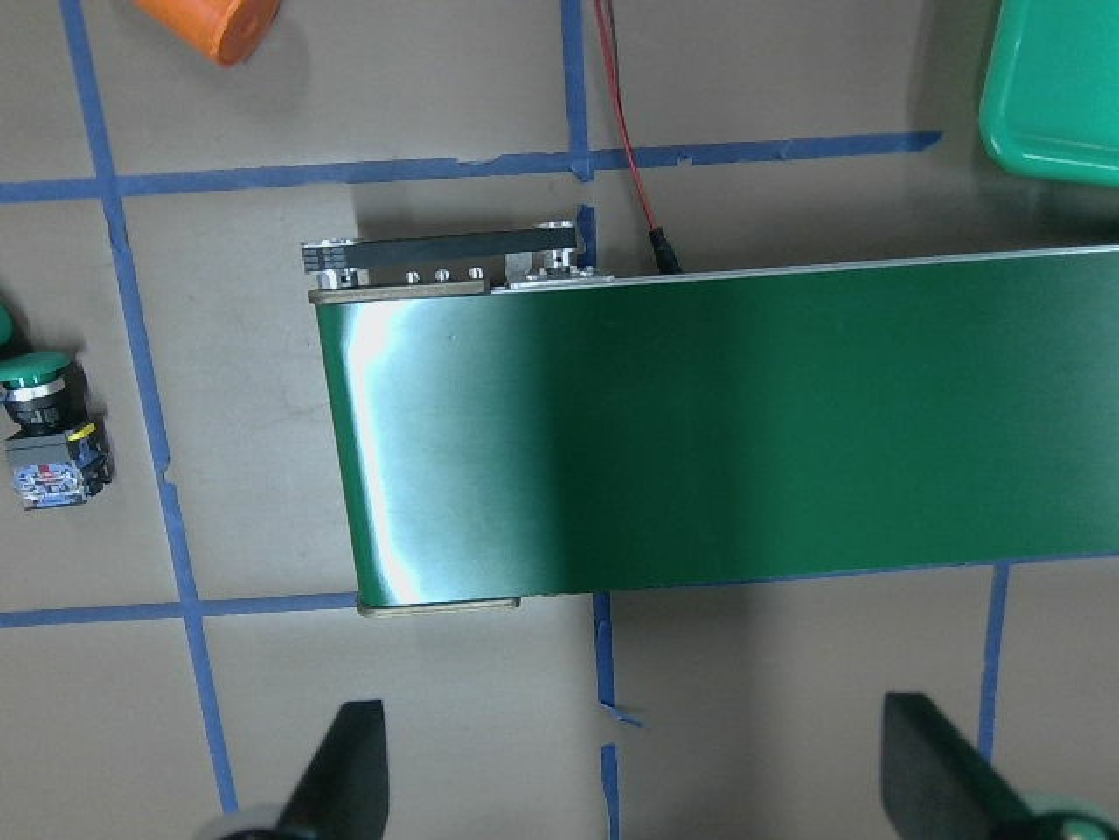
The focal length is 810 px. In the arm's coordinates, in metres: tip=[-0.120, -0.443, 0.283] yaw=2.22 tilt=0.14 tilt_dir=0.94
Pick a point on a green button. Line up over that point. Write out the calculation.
Green button: pixel (37, 375)
Going straight down, the gripper lands at: (574, 433)
Error right in the image ≈ -0.265 m
Error up in the image ≈ 0.026 m
Image right, in the arm's axes = (cos(yaw), sin(yaw)) = (cos(2.22), sin(2.22)) = (-0.605, 0.797)
Image up, in the arm's axes = (-sin(yaw), cos(yaw)) = (-0.797, -0.605)
Move = error right · image right + error up · image up = -0.265 · (-0.605, 0.797) + 0.026 · (-0.797, -0.605) = (0.140, -0.227) m
Goal = tip + move = (-0.120, -0.443) + (0.140, -0.227) = (0.020, -0.670) m
Distance to move = √(0.140² + (-0.227)²) = 0.267 m
Lined up before the move (within 0.02 m)? 0.267 ≥ 0.02, so no
